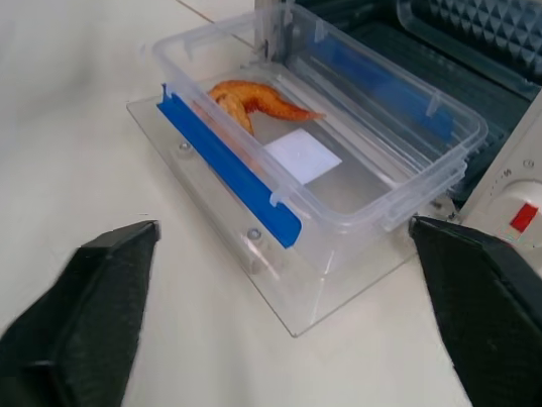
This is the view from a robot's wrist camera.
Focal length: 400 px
Between the container at (x=315, y=159) and point (x=517, y=47), what's the distance?
A) 9.1 inches
B) 4.2 inches
C) 6.2 inches
D) 13.3 inches
Answer: A
Tell me which of point (x=478, y=225) and point (x=503, y=57) is more distant from the lens.
A) point (x=503, y=57)
B) point (x=478, y=225)
Answer: A
I need to know: is point (x=517, y=47) nearer the camera than point (x=117, y=189) is?
A) Yes
B) No
Answer: B
Report the depth value at the container at (x=315, y=159).
A) 13.5 inches
B) 7.9 inches
Answer: A
please estimate depth for point (x=341, y=302)
A) 1.1 inches
B) 2.3 inches
C) 10.4 inches
D) 4.9 inches
Answer: C
Depth-wise, point (x=500, y=301) or point (x=201, y=367): which comes first?
A) point (x=201, y=367)
B) point (x=500, y=301)
Answer: B
